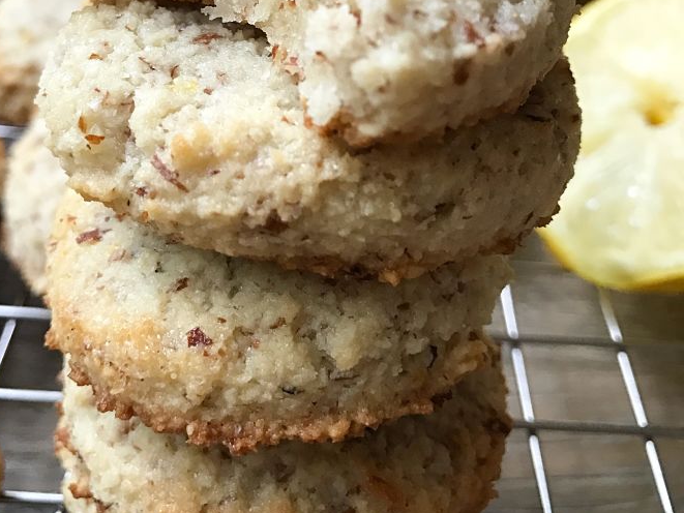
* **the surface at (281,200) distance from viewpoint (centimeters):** 13.9
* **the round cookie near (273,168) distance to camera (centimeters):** 14.0
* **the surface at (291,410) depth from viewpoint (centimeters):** 15.5
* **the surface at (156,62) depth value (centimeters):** 15.2
